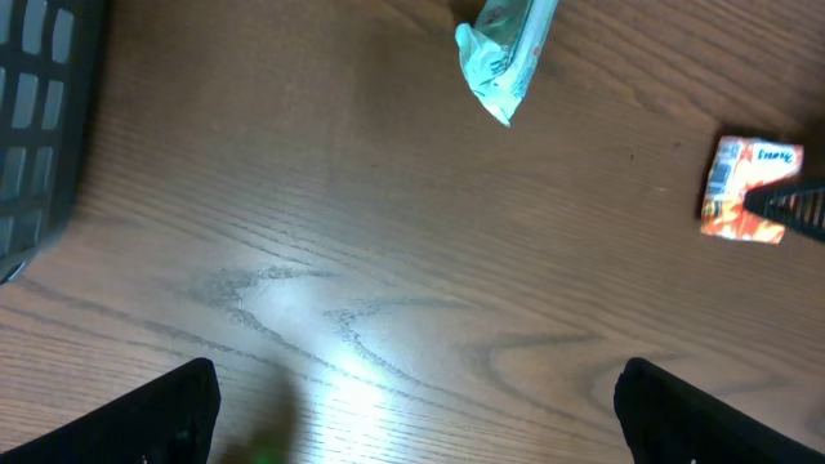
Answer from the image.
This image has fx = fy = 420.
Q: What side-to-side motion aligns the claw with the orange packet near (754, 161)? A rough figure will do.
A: Right 26 cm.
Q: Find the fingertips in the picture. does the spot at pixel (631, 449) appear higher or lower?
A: Lower.
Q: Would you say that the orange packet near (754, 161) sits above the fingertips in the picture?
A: Yes.
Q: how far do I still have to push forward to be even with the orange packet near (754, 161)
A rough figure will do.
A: 24 cm.
